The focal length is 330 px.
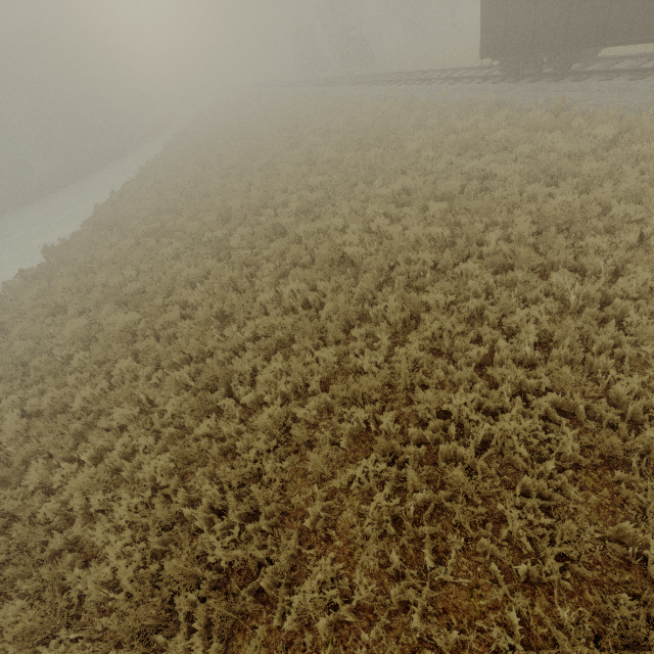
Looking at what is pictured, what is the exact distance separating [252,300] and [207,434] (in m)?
3.86

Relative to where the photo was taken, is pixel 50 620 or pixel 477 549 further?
pixel 50 620

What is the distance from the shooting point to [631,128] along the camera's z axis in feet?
30.0

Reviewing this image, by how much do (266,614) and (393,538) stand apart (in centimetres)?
186

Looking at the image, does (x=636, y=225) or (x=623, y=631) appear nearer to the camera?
(x=623, y=631)

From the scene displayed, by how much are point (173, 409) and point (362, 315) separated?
14.6ft

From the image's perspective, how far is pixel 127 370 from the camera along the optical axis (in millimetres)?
8289

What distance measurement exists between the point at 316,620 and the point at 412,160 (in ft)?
42.7

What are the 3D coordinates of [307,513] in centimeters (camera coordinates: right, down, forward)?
(-29, 275, 482)

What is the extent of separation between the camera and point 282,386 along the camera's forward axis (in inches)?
243

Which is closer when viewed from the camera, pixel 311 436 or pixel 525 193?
pixel 311 436

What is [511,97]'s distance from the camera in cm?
1380

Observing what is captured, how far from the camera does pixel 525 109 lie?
12781 mm

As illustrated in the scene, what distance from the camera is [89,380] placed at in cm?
880

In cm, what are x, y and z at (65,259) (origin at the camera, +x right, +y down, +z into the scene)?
(-1225, -319, 1534)

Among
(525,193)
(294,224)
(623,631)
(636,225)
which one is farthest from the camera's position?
(294,224)

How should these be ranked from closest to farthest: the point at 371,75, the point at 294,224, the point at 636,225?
the point at 636,225
the point at 294,224
the point at 371,75

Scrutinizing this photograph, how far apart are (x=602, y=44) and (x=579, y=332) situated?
11725mm

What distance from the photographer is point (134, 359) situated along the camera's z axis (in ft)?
29.3

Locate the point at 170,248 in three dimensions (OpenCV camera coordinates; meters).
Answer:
(-6.22, -3.10, 12.97)

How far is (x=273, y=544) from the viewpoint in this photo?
460 centimetres

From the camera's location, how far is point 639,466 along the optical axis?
13.0 ft
